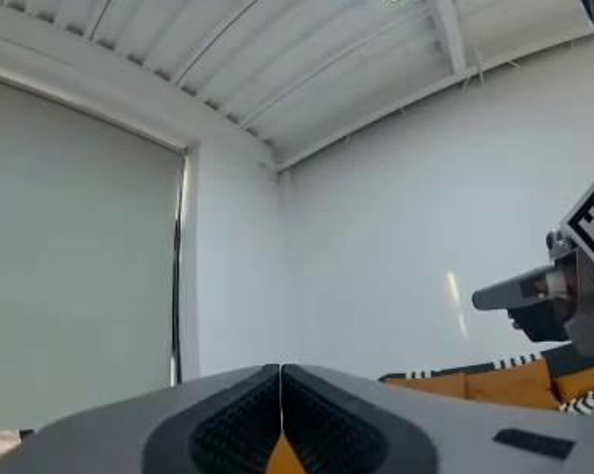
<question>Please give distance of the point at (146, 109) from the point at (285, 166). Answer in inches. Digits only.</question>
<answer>53.2</answer>
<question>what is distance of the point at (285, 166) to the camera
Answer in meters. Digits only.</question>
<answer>2.353</answer>
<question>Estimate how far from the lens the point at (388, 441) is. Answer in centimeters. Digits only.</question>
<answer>5.3</answer>
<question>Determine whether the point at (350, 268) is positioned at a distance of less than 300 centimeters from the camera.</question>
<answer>Yes.</answer>
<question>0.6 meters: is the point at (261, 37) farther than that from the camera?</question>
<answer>Yes.</answer>
